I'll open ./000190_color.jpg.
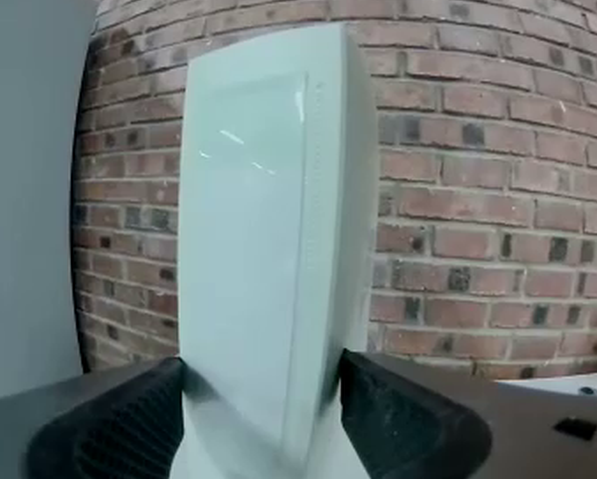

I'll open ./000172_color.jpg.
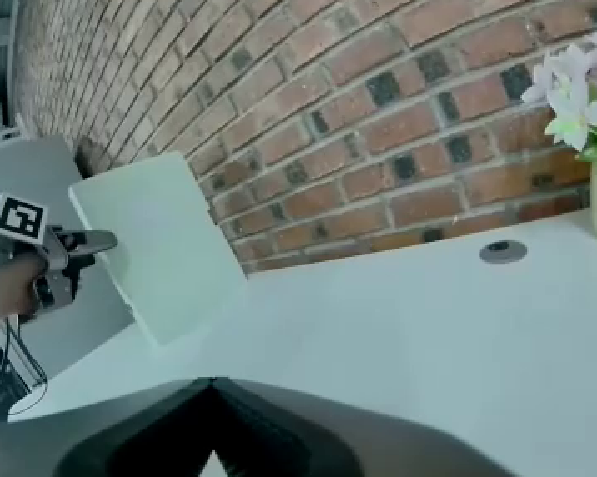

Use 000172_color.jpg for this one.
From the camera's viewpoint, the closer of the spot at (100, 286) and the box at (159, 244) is the box at (159, 244).
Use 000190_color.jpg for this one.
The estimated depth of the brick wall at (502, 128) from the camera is 37.6 cm.
